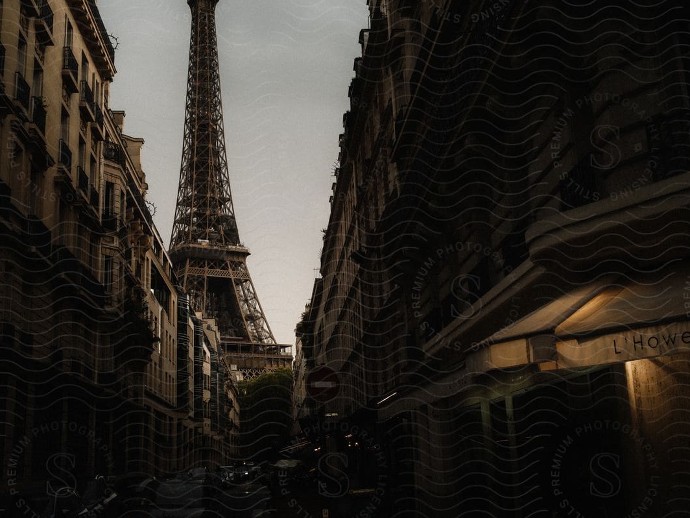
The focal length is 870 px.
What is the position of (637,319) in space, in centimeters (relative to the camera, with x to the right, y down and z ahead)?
(261, 54, 812)

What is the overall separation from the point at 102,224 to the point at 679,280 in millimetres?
29474

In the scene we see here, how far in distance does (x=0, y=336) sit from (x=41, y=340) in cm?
404

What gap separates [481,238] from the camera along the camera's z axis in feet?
54.0

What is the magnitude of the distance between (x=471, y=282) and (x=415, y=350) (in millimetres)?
7022

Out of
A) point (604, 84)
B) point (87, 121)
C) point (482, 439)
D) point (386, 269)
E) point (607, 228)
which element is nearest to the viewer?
point (607, 228)

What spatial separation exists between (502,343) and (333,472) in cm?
336

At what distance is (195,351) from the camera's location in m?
72.5

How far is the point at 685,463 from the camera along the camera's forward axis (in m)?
9.21

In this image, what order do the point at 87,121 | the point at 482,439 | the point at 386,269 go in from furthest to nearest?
the point at 87,121 → the point at 386,269 → the point at 482,439

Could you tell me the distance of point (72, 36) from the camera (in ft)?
106

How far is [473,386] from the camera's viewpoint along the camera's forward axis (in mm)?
12335

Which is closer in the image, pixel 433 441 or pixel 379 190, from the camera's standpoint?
pixel 433 441

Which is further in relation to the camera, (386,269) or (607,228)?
(386,269)

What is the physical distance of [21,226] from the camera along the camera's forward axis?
24.1m

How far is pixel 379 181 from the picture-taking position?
29402 mm

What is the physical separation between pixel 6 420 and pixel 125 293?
55.0 ft

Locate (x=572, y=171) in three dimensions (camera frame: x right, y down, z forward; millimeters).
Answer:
(2750, -1076, 10810)

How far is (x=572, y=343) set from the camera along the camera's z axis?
29.3 feet

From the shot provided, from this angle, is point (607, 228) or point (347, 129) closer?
point (607, 228)

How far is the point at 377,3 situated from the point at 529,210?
18665 mm

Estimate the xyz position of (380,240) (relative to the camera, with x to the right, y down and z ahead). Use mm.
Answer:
(1109, -588, 27400)

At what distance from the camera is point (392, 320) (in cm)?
2878
